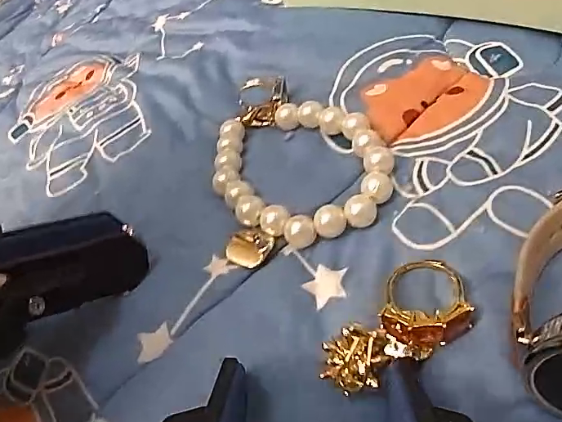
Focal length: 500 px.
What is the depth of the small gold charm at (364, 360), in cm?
12.3
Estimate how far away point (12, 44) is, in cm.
35.9
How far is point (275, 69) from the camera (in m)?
0.206
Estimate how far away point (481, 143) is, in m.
0.153
